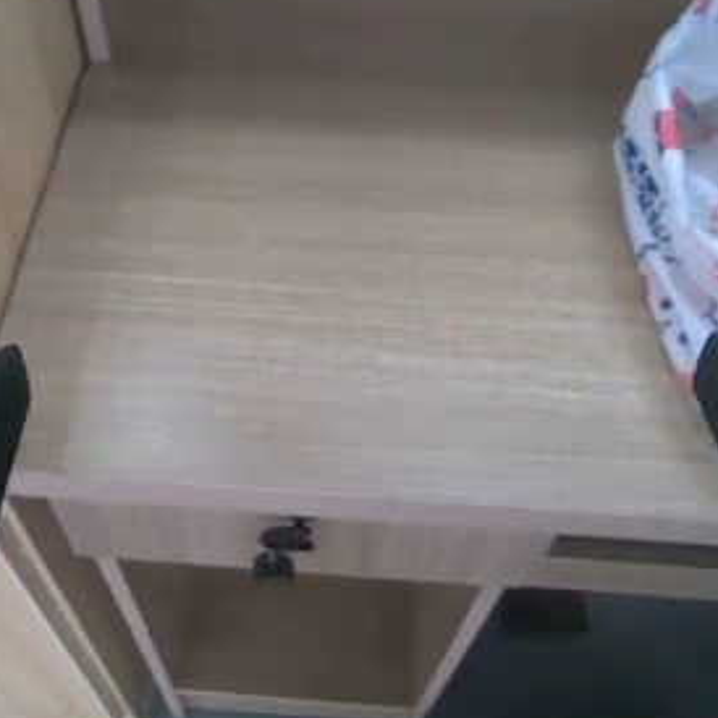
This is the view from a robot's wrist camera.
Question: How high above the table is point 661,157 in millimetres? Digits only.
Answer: 65

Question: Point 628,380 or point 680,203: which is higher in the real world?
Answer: point 680,203

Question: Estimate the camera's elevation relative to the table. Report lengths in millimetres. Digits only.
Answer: 378

